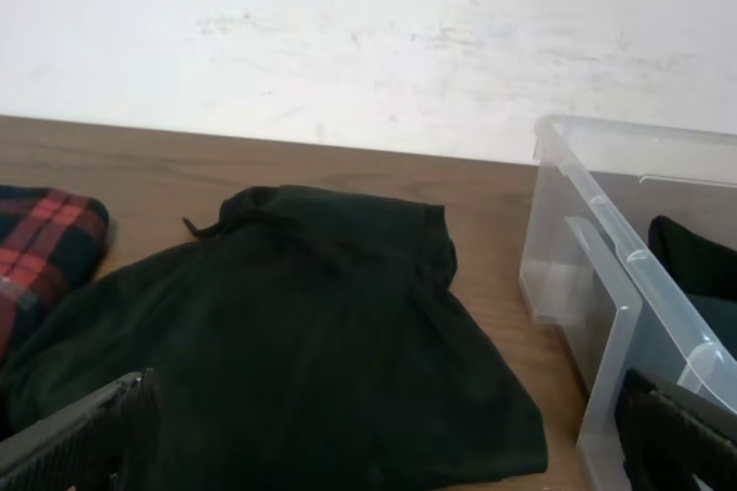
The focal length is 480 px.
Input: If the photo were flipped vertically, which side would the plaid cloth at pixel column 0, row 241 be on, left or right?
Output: left
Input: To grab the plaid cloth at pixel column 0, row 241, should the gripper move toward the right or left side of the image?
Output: left
